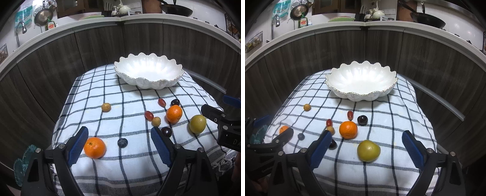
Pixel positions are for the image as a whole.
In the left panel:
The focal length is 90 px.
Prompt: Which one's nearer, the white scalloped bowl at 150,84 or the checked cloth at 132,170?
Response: The checked cloth.

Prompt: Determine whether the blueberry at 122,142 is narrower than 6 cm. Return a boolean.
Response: true

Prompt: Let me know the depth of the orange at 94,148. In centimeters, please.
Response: Looks like 15.9 cm.

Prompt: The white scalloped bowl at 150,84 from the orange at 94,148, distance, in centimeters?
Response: roughly 22.3 cm

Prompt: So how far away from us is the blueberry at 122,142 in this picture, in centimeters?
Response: Approximately 18.4 cm.

